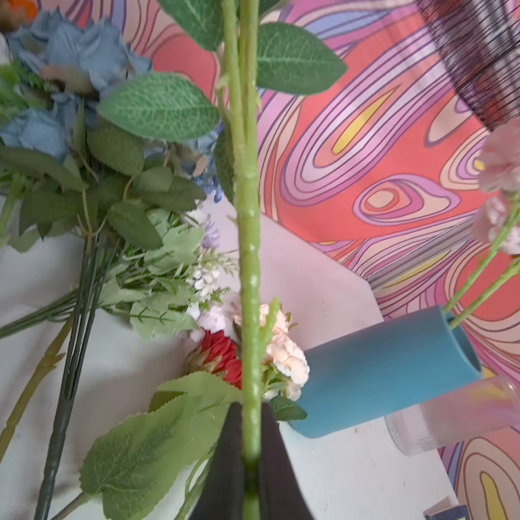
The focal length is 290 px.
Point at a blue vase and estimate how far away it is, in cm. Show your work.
Location: (402, 362)
Opposite edges: (300, 398), (467, 339)
Span in pixels = sqrt((467 - 300)^2 + (398 - 339)^2) = 177 px
Physical span: about 19.0 cm
Depth = focal length * physical span / span in pixels = 290 * 19.0 / 177 = 31.1 cm
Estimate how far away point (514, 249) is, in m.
0.274
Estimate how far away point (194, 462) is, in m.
0.262
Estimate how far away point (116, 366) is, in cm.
26.2
